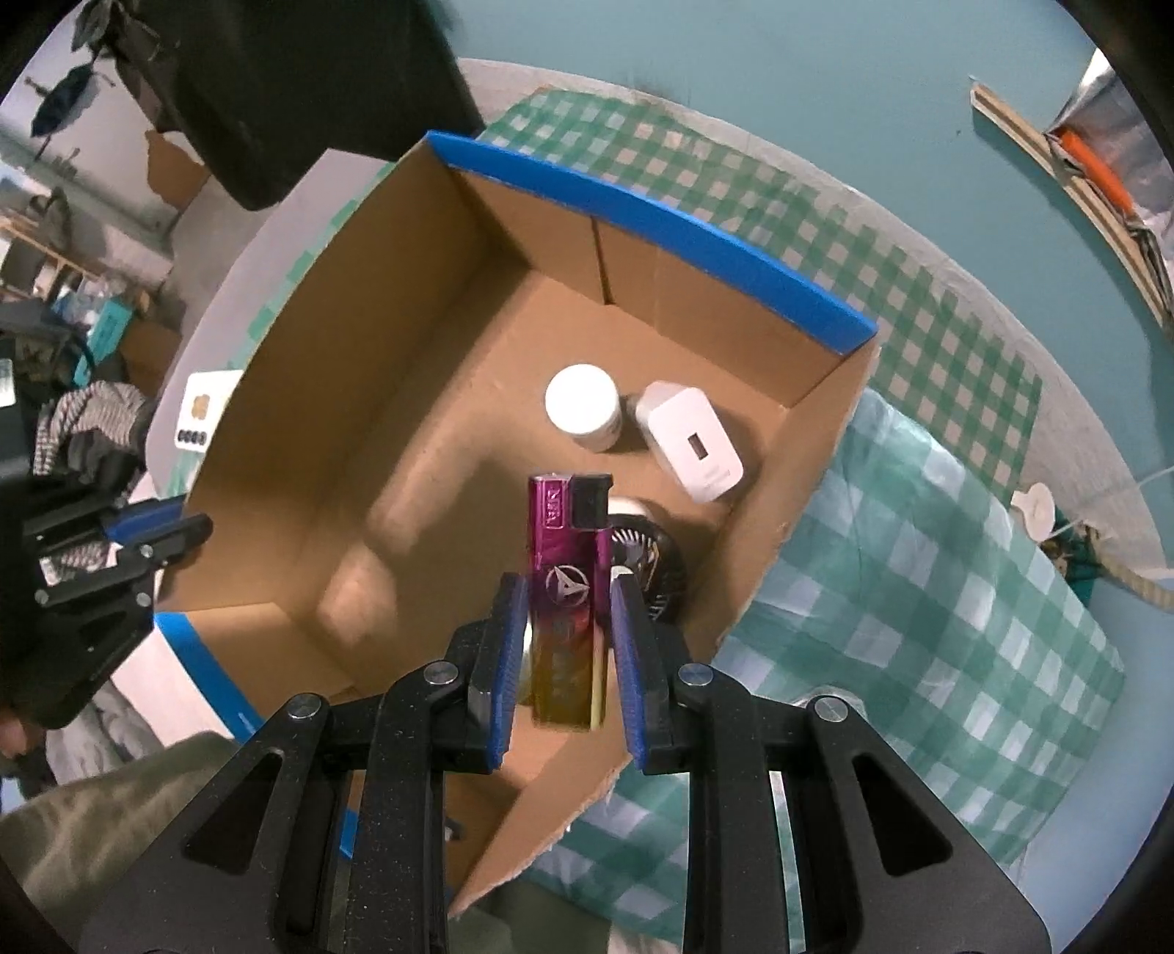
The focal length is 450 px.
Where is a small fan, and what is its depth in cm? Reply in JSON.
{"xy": [642, 548], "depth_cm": 18.4}
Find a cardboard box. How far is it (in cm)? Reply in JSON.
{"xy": [385, 428], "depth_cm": 27.0}
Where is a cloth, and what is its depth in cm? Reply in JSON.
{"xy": [907, 591], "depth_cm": 20.6}
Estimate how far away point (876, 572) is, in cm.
21.2
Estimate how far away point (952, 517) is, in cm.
20.5
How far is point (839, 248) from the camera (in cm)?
55.0
